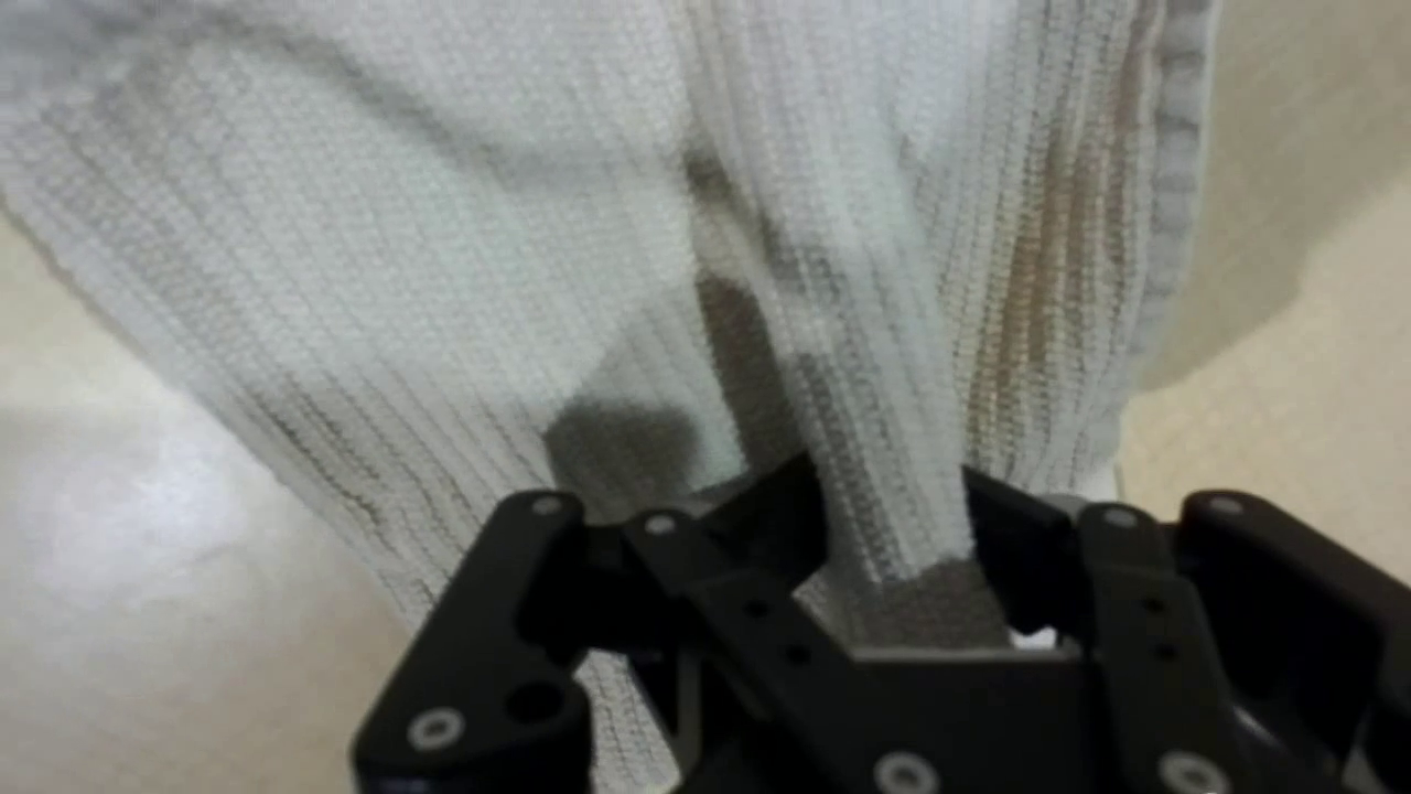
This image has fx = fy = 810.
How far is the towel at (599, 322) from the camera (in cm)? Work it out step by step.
True size ≈ 19.7 cm
Edge pixels: (114, 322), (1159, 322)
Size in the image = 1159 - 114 = 1045 px
Distance = focal length · true size / size in the image = 810 · 19.7 / 1045 = 15.3 cm
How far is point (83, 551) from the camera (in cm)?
15.9
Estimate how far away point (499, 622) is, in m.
0.10
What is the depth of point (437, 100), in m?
0.14
